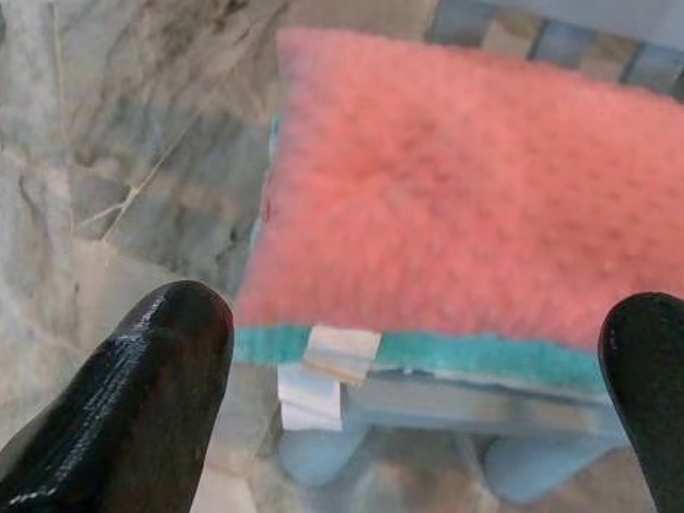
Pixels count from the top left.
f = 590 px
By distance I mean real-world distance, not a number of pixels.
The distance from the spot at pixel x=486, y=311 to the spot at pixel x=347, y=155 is 138 millimetres.
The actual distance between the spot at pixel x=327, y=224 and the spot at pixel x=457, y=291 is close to 93 millimetres.
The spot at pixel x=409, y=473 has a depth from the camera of 749 millimetres.
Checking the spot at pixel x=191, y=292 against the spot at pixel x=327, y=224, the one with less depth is the spot at pixel x=191, y=292.
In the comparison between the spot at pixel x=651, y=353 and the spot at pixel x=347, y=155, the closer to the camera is the spot at pixel x=651, y=353.
